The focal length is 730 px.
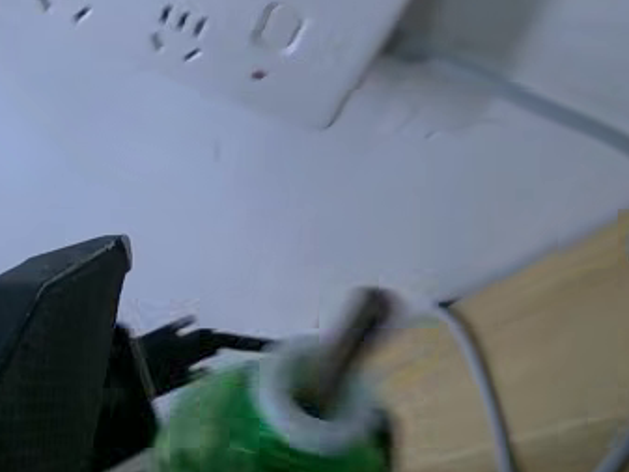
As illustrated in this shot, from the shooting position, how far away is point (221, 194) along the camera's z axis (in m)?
0.46

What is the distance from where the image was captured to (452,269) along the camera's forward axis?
19.72 inches

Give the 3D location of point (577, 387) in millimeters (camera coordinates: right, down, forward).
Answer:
(126, 72, 356)

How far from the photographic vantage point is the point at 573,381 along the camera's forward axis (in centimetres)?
36.0

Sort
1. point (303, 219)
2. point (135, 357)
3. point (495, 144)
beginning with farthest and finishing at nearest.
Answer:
point (303, 219)
point (495, 144)
point (135, 357)

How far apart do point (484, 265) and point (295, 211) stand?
0.12m

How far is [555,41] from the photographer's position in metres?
0.29

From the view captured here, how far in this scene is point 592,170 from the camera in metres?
0.37

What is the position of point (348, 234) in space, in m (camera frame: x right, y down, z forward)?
(0.022, -0.001, 0.489)

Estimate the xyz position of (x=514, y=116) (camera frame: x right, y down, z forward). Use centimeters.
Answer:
(9.3, -5.6, 34.0)

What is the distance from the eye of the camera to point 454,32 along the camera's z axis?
29.8 cm

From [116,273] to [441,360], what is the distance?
0.40m

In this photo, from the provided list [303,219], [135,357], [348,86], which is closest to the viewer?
[135,357]

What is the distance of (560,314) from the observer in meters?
0.38

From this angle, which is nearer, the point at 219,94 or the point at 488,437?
the point at 219,94

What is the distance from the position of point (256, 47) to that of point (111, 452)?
15.4cm

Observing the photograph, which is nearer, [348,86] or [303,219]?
[348,86]

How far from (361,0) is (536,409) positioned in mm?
233

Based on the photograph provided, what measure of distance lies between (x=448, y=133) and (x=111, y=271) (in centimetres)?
28.7

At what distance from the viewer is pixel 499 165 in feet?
1.26

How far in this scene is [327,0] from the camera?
257 mm

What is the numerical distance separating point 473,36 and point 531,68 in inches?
1.22
